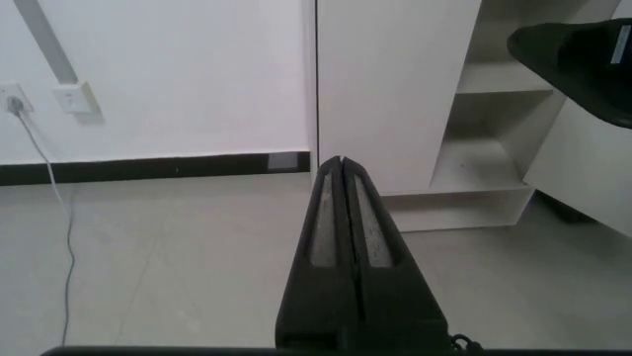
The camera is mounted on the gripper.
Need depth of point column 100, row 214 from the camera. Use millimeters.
792 millimetres
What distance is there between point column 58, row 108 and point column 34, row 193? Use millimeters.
263 millimetres
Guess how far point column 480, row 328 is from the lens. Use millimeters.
597 millimetres
